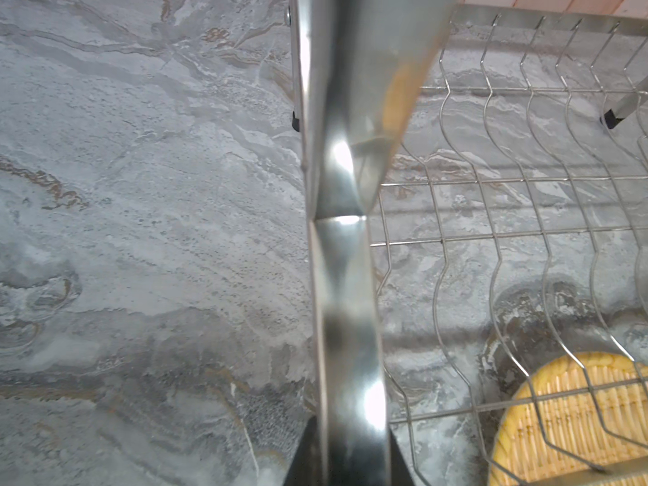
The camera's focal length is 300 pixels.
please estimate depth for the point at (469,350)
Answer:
Roughly 200 millimetres from the viewpoint.
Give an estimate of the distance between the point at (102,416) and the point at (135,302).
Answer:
61 millimetres or so.
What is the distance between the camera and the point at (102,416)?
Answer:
175 millimetres or so.
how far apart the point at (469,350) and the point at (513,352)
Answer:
~33 millimetres
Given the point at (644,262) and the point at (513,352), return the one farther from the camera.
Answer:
My answer is the point at (644,262).
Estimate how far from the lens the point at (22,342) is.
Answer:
The camera is 187 millimetres from the point at (22,342).
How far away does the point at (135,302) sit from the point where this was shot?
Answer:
Somewhere near 199 millimetres.
